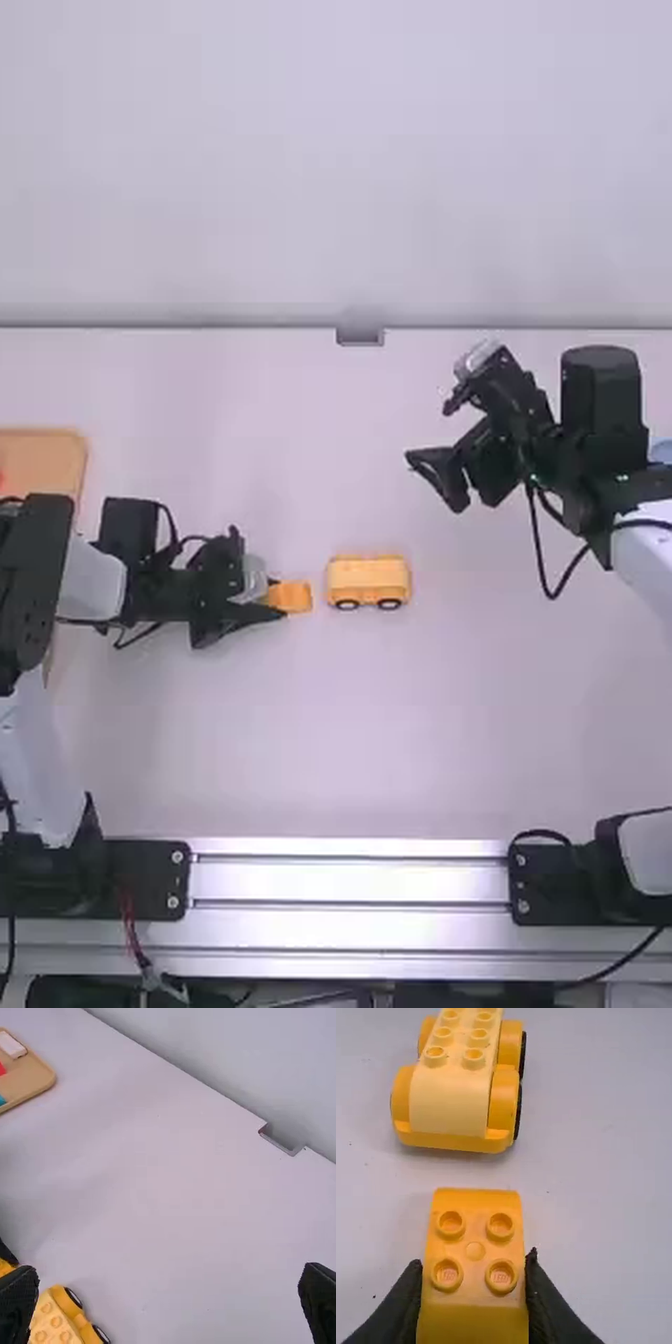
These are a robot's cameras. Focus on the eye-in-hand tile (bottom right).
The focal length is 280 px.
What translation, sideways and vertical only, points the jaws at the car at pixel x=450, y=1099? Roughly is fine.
1cm left and 5cm up

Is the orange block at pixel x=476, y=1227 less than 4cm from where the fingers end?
yes

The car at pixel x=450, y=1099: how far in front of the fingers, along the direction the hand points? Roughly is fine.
4cm

